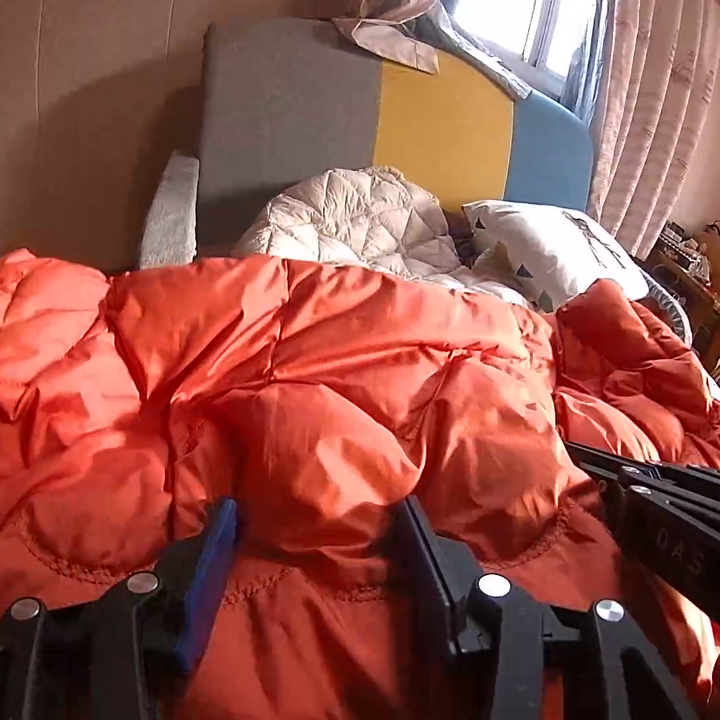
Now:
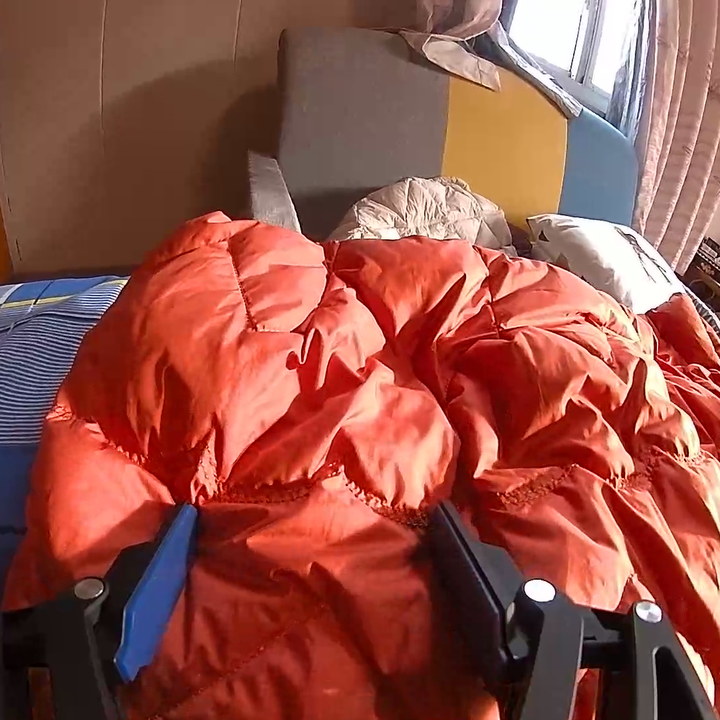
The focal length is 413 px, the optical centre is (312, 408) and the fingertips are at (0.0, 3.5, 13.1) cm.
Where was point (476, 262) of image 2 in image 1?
[268, 293]
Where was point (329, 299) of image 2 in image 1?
[76, 348]
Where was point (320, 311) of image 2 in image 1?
[58, 363]
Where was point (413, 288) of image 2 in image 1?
[169, 335]
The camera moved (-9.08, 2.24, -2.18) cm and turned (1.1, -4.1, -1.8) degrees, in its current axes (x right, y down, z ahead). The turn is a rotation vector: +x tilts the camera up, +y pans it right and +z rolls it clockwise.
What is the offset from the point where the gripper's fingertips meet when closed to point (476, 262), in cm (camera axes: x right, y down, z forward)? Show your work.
Same point in image 1: (268, 293)
Lens distortion: too large to triangulate
Depth by eye ≈ 18.6 cm
Right of the camera ≈ 8.2 cm
Down from the camera ≈ -7.3 cm
Offset = (right, down, depth) - fingertips = (8.2, -7.3, 18.6) - (0.0, 3.5, 13.1) = (8.2, -10.8, 5.5) cm
Between the fingers? no
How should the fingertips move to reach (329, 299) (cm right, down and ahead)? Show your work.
Same point in image 1: (76, 348)
Lens distortion: too large to triangulate
Depth by eye ≈ 16.1 cm
Right of the camera = (x - centre x) * depth / focal length = (329 - 312) * 16.1 / 413 = 0.7 cm
Down from the camera = (y - centre y) * depth / focal length = (299 - 408) * 16.1 / 413 = -4.2 cm
Offset = (right, down, depth) - fingertips = (0.7, -4.2, 16.1) - (0.0, 3.5, 13.1) = (0.7, -7.7, 3.0) cm
Between the fingers? no
